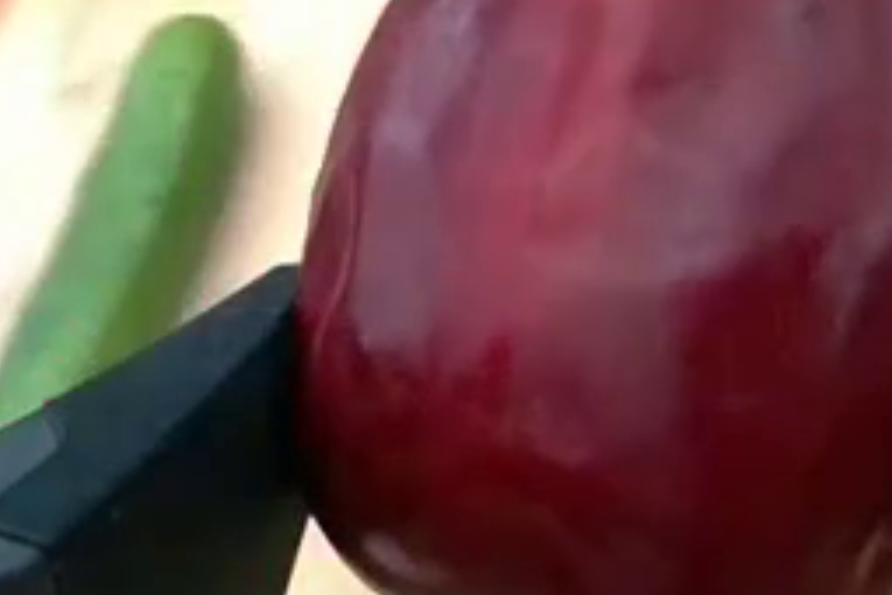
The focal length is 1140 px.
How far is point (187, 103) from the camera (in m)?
0.324
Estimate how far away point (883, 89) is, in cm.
7.6
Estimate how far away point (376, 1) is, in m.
0.376
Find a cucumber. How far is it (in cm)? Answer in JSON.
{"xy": [106, 299], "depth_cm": 29.5}
